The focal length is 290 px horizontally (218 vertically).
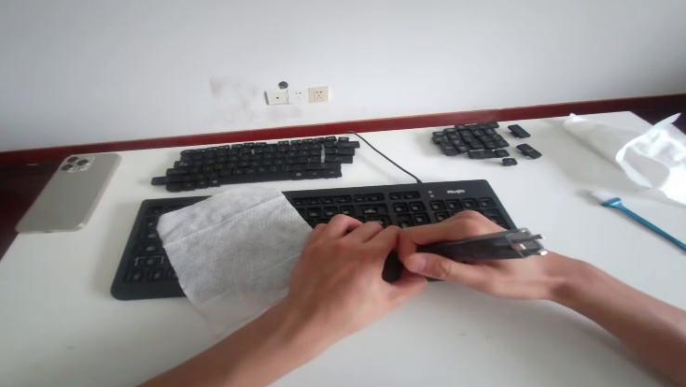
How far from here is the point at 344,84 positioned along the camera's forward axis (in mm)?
1171

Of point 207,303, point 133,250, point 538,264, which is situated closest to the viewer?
point 538,264

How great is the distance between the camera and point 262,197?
0.341 m

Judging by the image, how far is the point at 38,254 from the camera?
0.966ft

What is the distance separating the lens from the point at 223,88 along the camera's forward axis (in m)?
1.110

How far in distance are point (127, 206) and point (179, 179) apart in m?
0.077

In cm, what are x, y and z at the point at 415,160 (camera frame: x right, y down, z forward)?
(9.9, -6.0, 41.3)

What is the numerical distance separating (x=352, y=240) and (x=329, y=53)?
1.116 meters

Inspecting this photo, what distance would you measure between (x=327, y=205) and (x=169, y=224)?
0.604 ft

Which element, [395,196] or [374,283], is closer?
[374,283]

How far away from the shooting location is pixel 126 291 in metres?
0.269

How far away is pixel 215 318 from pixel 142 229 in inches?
6.12

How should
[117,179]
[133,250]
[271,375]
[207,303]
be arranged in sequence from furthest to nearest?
[117,179], [133,250], [207,303], [271,375]

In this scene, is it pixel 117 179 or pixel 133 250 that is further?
pixel 117 179

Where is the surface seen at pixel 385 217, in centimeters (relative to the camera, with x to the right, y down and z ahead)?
(4.8, 3.6, 34.0)

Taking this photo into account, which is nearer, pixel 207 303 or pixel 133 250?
pixel 207 303

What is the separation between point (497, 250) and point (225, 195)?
28.6 centimetres

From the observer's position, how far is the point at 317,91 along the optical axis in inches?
46.37

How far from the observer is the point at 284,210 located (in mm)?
332

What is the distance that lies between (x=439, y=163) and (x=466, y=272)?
235mm

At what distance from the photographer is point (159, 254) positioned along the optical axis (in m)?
0.297

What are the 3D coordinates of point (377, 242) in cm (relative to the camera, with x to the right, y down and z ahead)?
(2.9, 5.5, 25.5)

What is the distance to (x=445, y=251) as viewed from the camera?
233mm
